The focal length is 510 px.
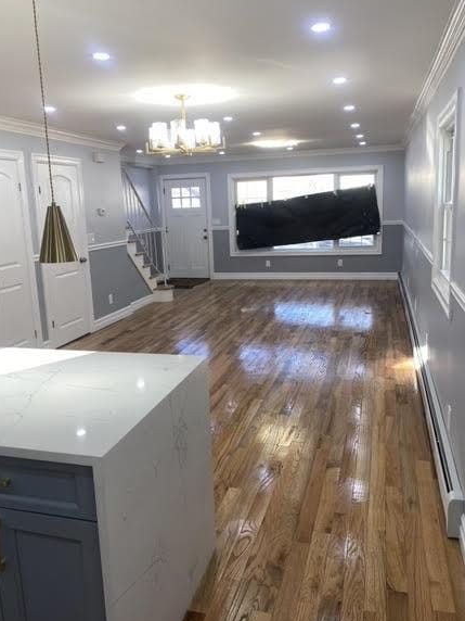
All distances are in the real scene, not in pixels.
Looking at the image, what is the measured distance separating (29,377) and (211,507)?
3.11 ft

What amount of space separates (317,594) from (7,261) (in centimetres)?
429

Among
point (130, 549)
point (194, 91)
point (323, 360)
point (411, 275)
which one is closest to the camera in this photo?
point (130, 549)

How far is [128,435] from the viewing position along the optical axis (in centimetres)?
147

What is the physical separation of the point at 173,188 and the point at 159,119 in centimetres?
504

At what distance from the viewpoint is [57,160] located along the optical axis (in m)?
5.77

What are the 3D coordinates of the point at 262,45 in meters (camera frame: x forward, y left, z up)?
(2.93, -0.18, 1.53)

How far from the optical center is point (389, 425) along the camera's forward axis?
3.49 metres

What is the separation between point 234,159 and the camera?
966cm

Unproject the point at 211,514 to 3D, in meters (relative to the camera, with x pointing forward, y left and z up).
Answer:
(2.22, 0.09, -0.88)

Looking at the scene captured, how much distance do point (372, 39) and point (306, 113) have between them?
2.45 meters

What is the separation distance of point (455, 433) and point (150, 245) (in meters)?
7.94

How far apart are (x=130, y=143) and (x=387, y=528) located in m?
6.13

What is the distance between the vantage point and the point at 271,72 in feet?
11.6

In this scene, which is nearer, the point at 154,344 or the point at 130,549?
the point at 130,549

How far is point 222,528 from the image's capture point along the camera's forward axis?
2.45 meters

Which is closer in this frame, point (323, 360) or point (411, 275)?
point (323, 360)

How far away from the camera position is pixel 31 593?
1.50 meters

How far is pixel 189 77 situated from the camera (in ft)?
11.8

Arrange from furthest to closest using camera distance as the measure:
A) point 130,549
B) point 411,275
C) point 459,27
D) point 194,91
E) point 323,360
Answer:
point 411,275
point 323,360
point 194,91
point 459,27
point 130,549

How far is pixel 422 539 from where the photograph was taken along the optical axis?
7.63 feet

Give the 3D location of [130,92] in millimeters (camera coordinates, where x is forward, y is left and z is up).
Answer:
(3998, 808, 1724)

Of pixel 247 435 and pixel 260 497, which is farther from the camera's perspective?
pixel 247 435
